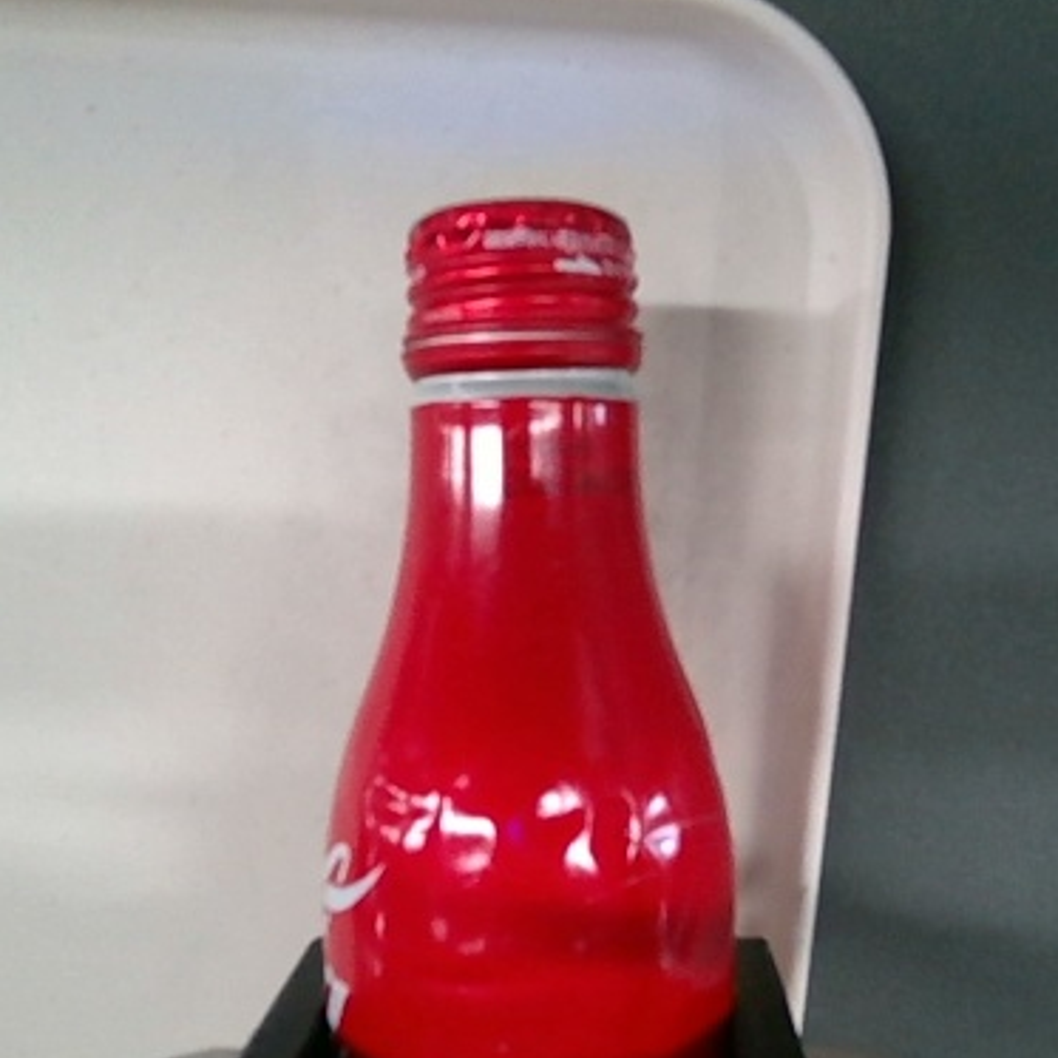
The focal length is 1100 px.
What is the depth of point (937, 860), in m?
0.181
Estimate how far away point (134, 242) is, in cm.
17.1
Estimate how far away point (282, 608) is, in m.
0.178
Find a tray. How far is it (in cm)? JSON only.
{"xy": [43, 216], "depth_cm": 17.1}
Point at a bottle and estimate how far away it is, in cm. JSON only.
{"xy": [529, 897], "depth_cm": 11.3}
